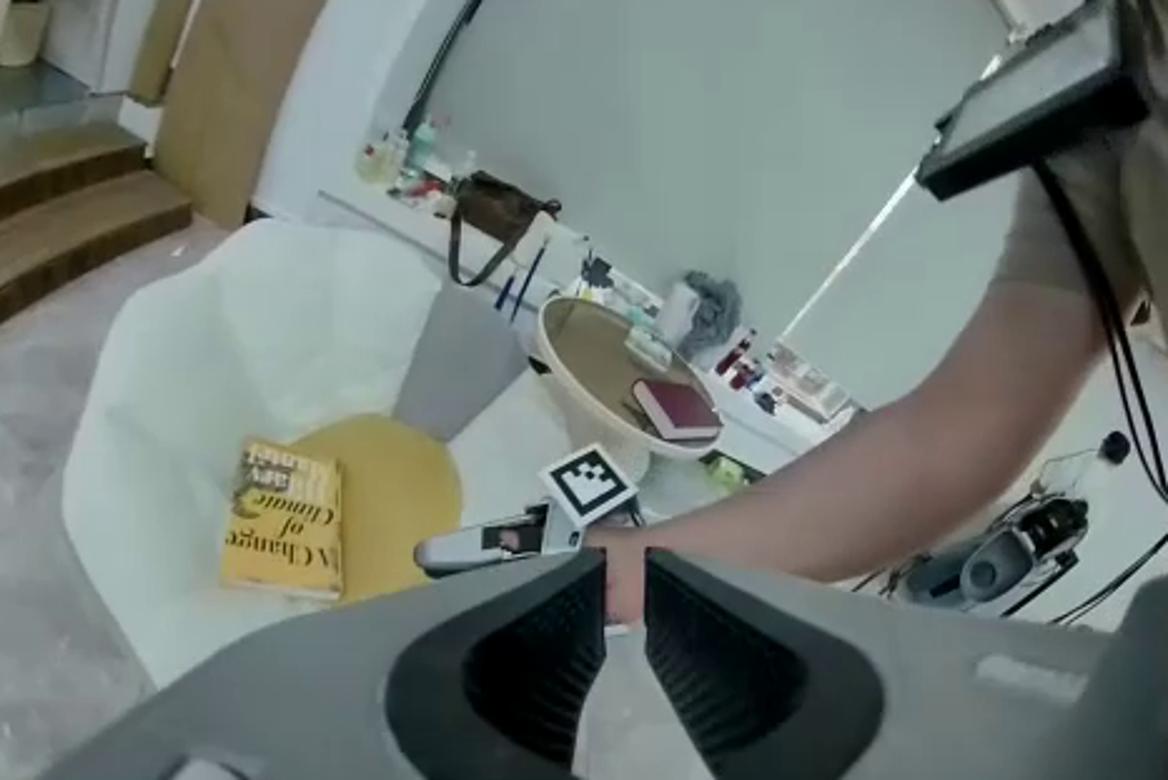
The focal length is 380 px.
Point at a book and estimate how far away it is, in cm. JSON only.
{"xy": [677, 412], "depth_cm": 85.5}
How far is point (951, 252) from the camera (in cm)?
142.8
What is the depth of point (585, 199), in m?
1.298
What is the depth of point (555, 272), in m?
1.223
